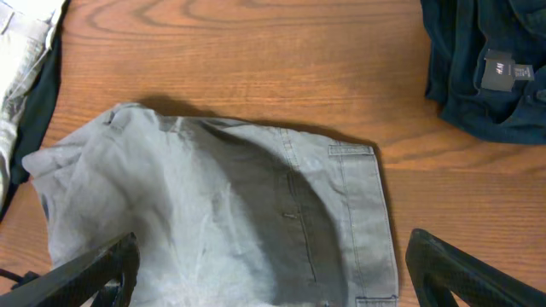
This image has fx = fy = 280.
[INFO] the navy garment at pixel (473, 26) vertical alignment error from the gripper's centerline, hand camera: 7.2 centimetres up.
[INFO] depth to the grey cloth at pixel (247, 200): 26.3 centimetres.
[INFO] sideways alignment to the grey cloth: 2.2 centimetres left.
